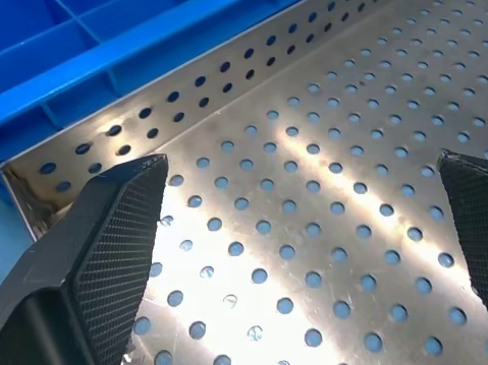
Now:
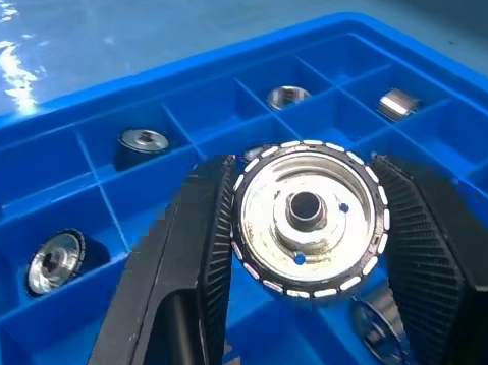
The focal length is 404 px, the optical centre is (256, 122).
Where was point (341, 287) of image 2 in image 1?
moved
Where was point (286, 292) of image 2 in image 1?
moved
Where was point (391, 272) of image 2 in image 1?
on the gripper
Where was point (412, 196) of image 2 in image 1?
on the gripper
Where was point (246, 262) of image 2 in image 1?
on the gripper
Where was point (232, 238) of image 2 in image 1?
on the gripper
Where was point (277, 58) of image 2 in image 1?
out of view
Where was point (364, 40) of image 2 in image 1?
out of view
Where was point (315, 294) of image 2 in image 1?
moved
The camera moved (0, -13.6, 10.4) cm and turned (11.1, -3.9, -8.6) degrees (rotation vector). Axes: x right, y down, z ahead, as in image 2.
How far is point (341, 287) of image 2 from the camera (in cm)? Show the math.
Match in image 1: it moved, so can't triangulate
Depth ≈ 7.8 cm
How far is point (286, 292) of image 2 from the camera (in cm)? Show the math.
Match in image 1: it moved, so can't triangulate
Depth ≈ 8.0 cm
